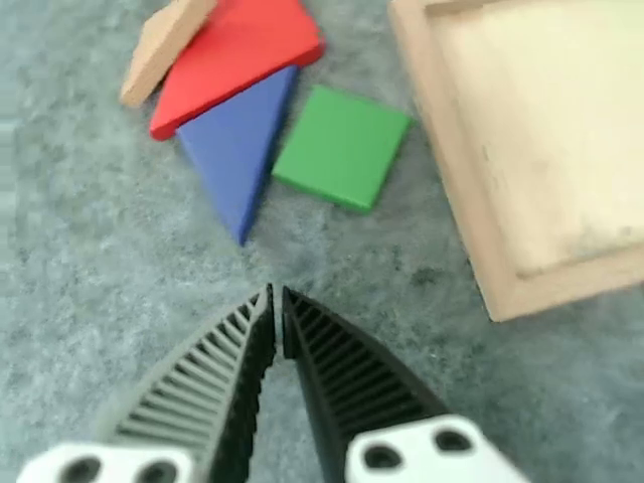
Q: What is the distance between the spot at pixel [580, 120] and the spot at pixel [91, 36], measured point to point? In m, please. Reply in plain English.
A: The distance of the spot at pixel [580, 120] from the spot at pixel [91, 36] is about 0.179 m.
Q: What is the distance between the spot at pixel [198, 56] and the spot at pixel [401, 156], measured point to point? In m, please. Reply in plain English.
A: The distance of the spot at pixel [198, 56] from the spot at pixel [401, 156] is about 0.078 m.
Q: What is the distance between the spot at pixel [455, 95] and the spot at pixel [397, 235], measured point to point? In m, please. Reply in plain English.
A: The distance of the spot at pixel [455, 95] from the spot at pixel [397, 235] is about 0.052 m.
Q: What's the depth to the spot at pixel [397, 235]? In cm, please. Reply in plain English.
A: The spot at pixel [397, 235] appears at a camera distance of 14.7 cm.
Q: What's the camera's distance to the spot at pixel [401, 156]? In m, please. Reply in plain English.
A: From the lens, the spot at pixel [401, 156] is about 0.153 m away.
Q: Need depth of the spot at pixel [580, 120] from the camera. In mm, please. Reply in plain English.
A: The spot at pixel [580, 120] is at a depth of 149 mm.
